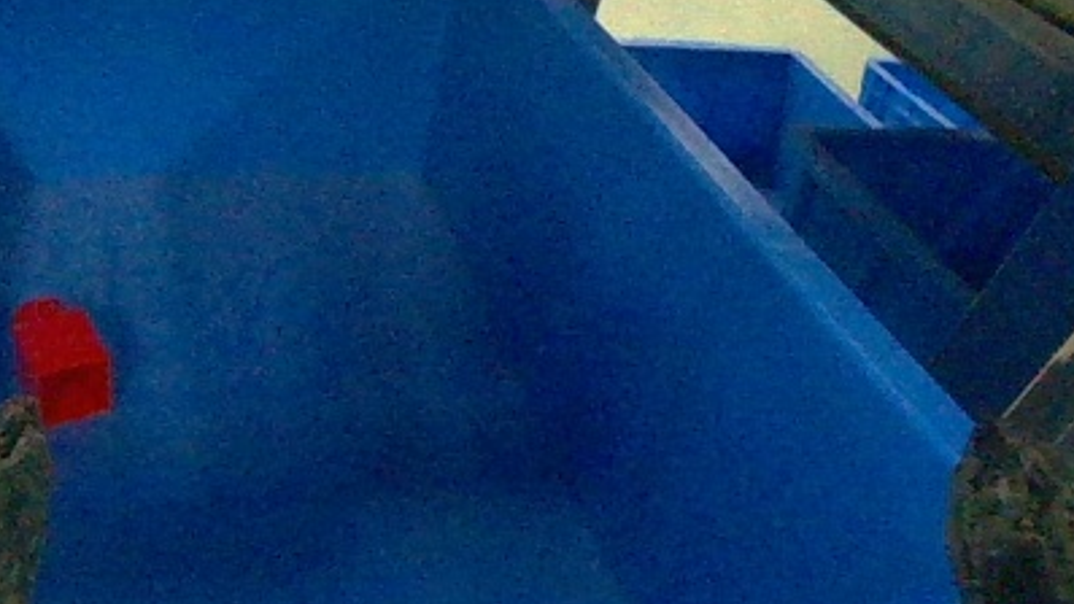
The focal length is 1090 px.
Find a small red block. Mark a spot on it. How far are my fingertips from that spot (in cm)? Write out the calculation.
Where the fingertips would meet: at (500, 444), depth ≈ 10.1 cm
Small red block: at (63, 354), depth ≈ 46.0 cm
Forward = object depth - fingertip depth = 46.0 - 10.1 = 35.9 cm
Right of the fingertips ≈ -15.4 cm
Down from the fingertips ≈ 4.3 cm
Straight-line distance = √(forward² + right² + down²) = √(35.9² + (-15.4)² + 4.3²) = 39.3 cm
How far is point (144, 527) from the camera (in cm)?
43.2
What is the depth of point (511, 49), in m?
0.551
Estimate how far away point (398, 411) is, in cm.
50.7
